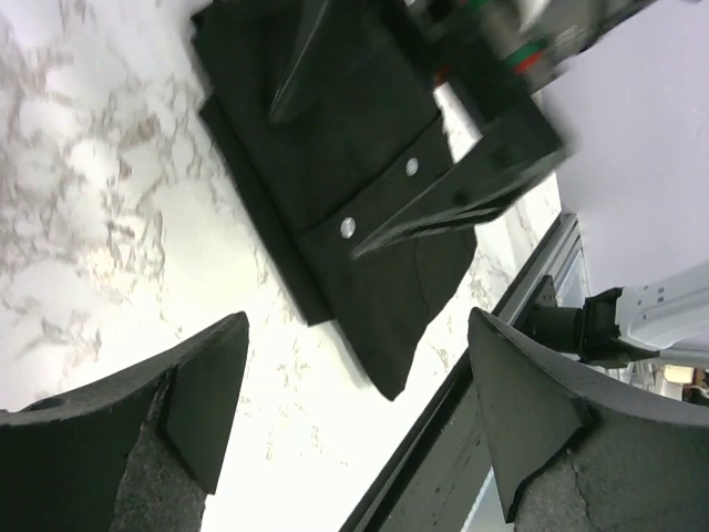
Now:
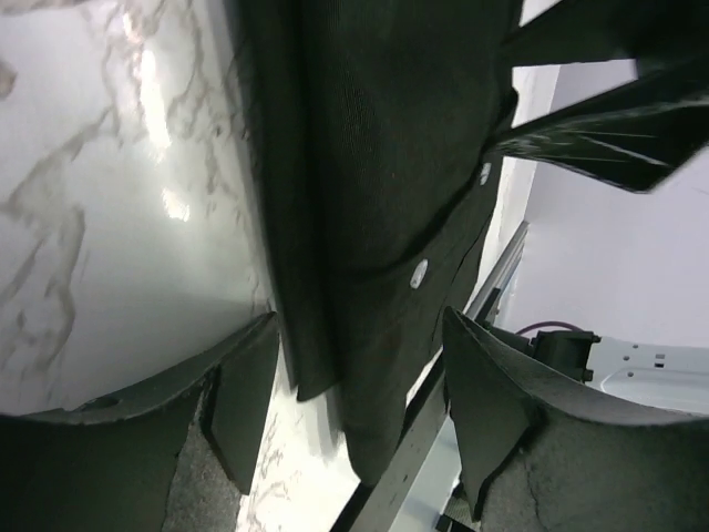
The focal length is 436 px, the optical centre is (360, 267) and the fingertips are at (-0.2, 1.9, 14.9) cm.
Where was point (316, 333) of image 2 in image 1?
[304, 279]
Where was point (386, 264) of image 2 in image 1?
[315, 223]
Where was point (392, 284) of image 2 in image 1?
[325, 233]
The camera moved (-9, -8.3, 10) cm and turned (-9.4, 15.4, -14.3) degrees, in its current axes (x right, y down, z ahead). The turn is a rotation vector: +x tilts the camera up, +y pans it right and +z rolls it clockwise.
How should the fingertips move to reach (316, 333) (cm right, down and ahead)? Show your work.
Same point in image 1: (304, 279)
Lens distortion: small
Without the rotation = (304, 279) rotated by (9.4, -15.4, 14.3) degrees = (185, 174)
Parallax in y = 174 - 333 = -159 px
Pixels from centre = 174 - 267 = -93 px
Depth = (focal length * move down - pixels from centre * move ahead) / parallax = (436 * (-8.3) - (-93) * 10) / (-159) = (-3618.8 - (-930)) / (-159) = -2688.8 / (-159) = 16.9 cm
Right of the camera = (x - centre x) * depth / focal length = (316 - 360) * 16.9 / 436 = -1.7 cm
Down from the camera = (y - centre y) * depth / focal length = (333 - 267) * 16.9 / 436 = 2.6 cm
Offset = (right, down, depth) - fingertips = (-1.7, 2.6, 16.9) - (-0.2, 1.9, 14.9) = (-1.5, 0.7, 2.0) cm
Between the fingers? no
